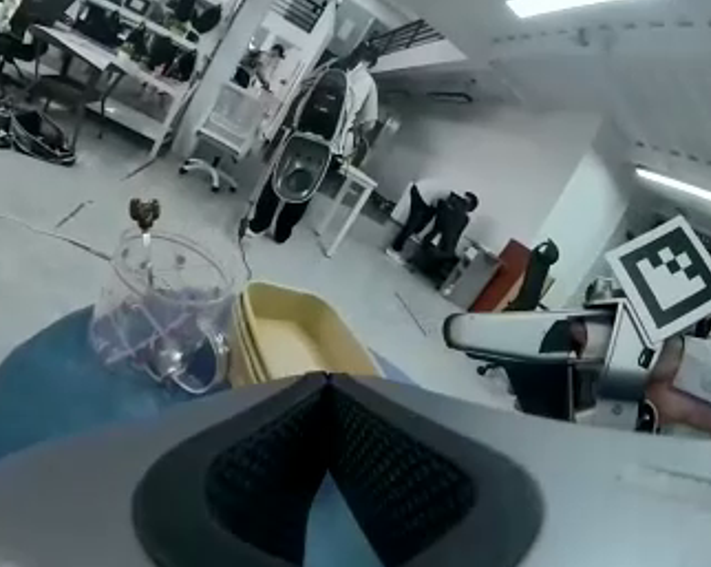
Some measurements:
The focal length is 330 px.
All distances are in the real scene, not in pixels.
**Question:** Say how far pixel 619,259 is from pixel 533,234. A rough figure will do. Write numbers in words.
**Answer:** Thirteen feet

**Question:** How far back from the lens is pixel 356,279? A rough figure will do. Write numbers in words.
**Answer:** Nine feet

**Question:** Estimate the distance between the camera and pixel 497,18. A rough figure will do. Write numbers in words.
**Answer:** Nine feet

**Question:** What distance separates pixel 162,80 from the camera? A rough figure will do. Write numbers in words.
**Answer:** Seven feet

**Question:** Does pixel 533,234 lie beyond 20 feet of the camera? Write 1 for yes and 0 for no.
**Answer:** 0

**Question:** Next, the distance between pixel 162,80 and pixel 621,82. A rough figure will do. Write numbers in words.
**Answer:** Fourteen feet

**Question:** How far from the camera would you say pixel 621,82 is? A rough figure will do. Write numbers in words.
**Answer:** Eight feet

